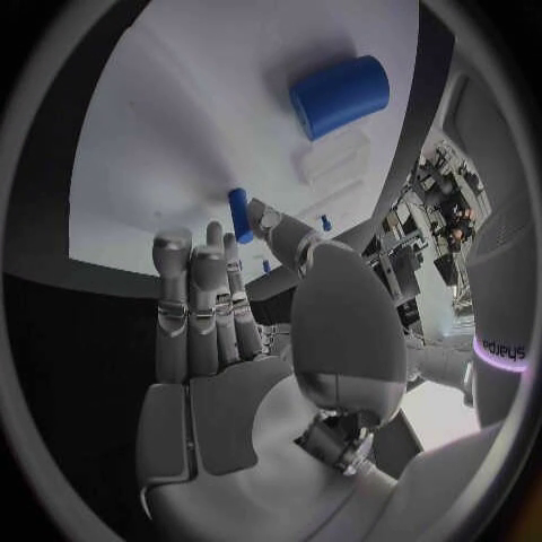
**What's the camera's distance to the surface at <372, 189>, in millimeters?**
approximately 201 mm

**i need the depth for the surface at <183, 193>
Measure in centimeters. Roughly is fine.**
approximately 11 cm

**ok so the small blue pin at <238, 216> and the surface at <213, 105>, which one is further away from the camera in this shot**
the small blue pin at <238, 216>

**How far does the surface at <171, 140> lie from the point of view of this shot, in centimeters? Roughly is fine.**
approximately 7 cm

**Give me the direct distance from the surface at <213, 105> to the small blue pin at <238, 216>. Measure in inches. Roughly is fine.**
approximately 3 in

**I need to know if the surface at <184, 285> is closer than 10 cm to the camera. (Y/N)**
Y

